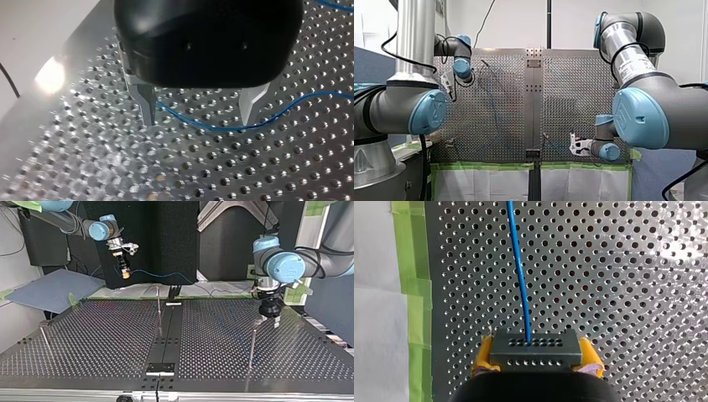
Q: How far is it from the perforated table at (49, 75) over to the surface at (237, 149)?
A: 24.3 centimeters.
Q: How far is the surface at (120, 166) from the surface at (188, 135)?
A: 7.7 centimeters.
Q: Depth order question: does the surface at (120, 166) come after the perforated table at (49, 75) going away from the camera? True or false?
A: False.
